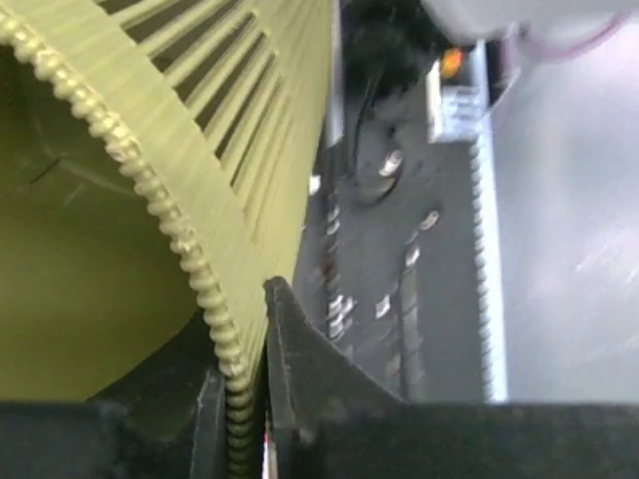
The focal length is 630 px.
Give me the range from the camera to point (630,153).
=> ~54.4 cm
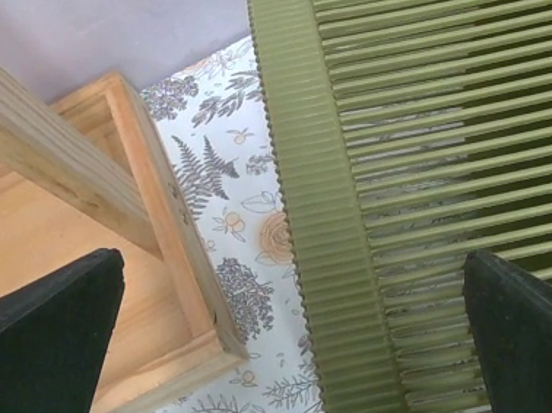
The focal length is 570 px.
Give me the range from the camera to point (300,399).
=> ~37.1 cm
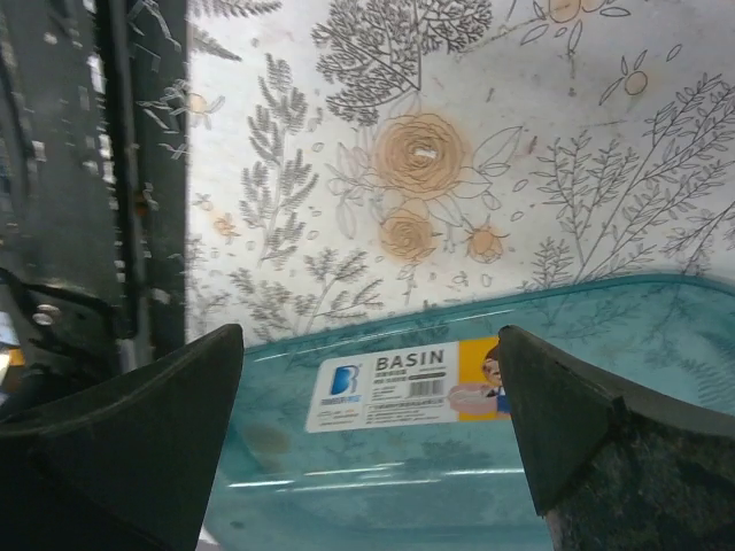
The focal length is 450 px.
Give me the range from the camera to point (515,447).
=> ~31.3 cm
